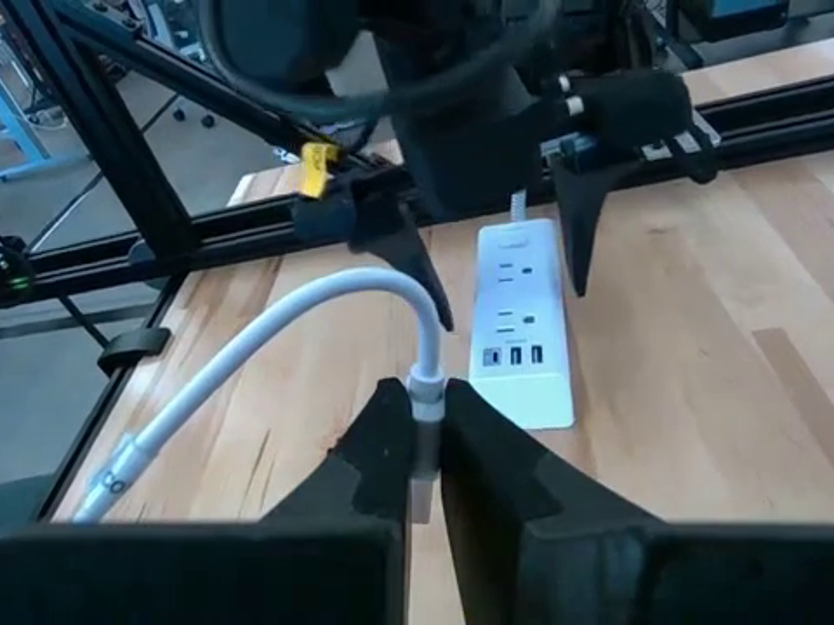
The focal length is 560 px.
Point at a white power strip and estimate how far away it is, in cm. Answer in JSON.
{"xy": [520, 339], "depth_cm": 28.2}
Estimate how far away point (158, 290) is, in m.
0.526
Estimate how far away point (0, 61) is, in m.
3.332
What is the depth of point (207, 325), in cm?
44.3
